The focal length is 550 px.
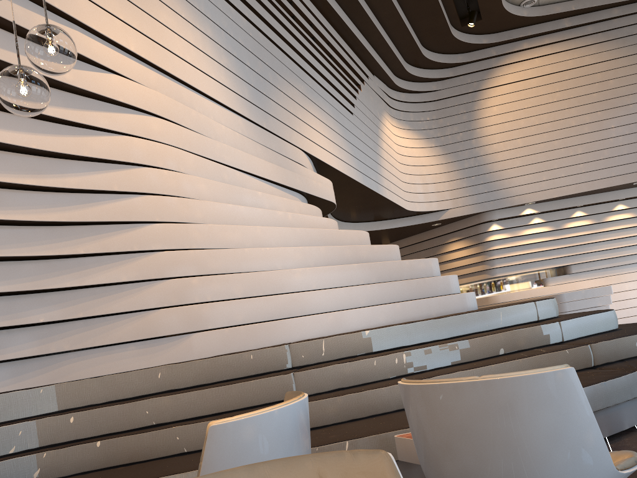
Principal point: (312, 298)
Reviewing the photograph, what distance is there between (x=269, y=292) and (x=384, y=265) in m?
1.16

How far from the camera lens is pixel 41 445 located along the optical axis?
10.2 ft

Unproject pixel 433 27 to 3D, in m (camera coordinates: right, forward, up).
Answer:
(2.08, 9.43, 4.65)

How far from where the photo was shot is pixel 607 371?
144 inches

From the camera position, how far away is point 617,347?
4002mm

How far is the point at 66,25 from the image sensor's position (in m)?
3.02

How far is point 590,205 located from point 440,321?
8426 mm

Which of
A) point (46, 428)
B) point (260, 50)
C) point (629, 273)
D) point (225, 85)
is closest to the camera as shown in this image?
point (46, 428)

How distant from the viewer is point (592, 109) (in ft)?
33.7

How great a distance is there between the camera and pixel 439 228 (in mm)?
11638

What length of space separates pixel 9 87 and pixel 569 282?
12.1m

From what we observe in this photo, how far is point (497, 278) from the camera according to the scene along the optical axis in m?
11.6

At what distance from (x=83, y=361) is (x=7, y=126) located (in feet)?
4.46

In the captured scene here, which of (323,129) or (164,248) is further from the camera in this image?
(323,129)

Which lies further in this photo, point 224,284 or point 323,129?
point 323,129

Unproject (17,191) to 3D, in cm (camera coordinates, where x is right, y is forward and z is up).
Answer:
(-159, 296, 58)

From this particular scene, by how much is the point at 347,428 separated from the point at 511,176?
28.6 ft

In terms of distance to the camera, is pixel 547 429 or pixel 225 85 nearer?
pixel 547 429

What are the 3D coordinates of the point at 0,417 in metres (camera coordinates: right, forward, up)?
(-1.74, 3.06, -0.67)

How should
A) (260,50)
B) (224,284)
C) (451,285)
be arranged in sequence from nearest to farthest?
1. (224,284)
2. (451,285)
3. (260,50)

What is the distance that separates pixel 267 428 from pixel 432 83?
10.5 meters

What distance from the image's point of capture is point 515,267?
1122 cm

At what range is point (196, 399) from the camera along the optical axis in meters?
3.32
